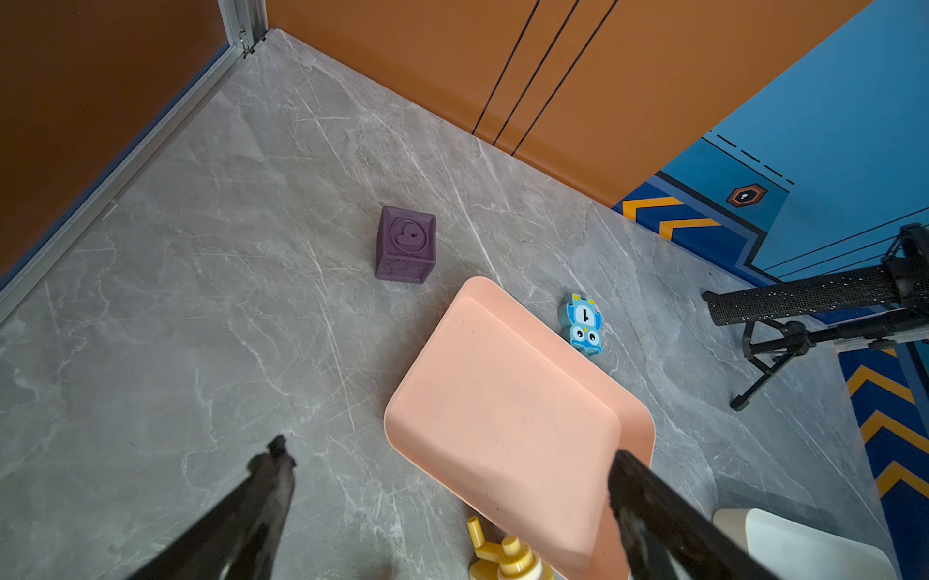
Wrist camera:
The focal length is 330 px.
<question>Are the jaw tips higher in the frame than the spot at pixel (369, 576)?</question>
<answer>Yes.</answer>
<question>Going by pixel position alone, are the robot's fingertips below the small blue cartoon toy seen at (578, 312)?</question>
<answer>Yes.</answer>
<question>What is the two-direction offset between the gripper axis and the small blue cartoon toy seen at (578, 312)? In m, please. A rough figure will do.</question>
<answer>Right 0.16 metres, down 0.13 metres.</answer>
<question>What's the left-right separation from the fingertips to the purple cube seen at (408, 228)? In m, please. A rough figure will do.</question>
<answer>Left 0.05 metres.</answer>
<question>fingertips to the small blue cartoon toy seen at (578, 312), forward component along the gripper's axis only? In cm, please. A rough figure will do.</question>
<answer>29 centimetres.</answer>
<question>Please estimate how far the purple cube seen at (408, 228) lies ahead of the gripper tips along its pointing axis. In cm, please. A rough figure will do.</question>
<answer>26 centimetres.</answer>
